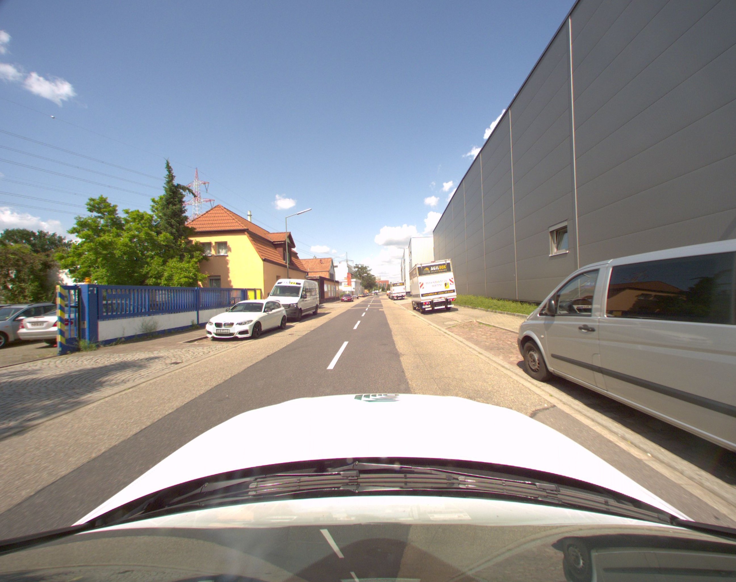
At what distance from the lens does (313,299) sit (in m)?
19.4

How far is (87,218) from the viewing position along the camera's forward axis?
15238 millimetres

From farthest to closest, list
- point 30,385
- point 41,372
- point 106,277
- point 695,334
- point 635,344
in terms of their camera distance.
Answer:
point 106,277, point 41,372, point 30,385, point 635,344, point 695,334

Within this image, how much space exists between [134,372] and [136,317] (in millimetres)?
5270

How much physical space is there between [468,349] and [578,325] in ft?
12.7

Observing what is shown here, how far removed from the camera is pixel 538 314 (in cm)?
459

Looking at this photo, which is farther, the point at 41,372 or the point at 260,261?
the point at 260,261

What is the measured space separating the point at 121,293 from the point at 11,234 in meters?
119

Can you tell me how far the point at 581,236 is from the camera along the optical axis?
958 centimetres

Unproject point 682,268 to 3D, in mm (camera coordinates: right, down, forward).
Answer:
(3566, -234, 3171)

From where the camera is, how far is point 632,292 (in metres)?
3.09

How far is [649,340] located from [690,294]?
120 centimetres

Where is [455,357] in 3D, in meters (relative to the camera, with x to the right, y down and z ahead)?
(1.88, 1.54, 6.26)

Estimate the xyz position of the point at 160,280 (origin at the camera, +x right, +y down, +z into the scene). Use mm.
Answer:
(-11557, -455, 14947)

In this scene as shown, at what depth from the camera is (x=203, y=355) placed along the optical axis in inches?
295

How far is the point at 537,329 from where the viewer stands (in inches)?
175

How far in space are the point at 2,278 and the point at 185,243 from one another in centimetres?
988

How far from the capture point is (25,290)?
16664mm

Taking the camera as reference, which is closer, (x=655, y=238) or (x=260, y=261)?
(x=655, y=238)

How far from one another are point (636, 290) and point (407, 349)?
4.85m

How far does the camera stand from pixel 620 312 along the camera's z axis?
309cm

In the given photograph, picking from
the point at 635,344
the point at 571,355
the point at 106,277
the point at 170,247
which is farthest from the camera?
the point at 170,247

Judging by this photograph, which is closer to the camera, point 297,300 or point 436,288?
point 297,300
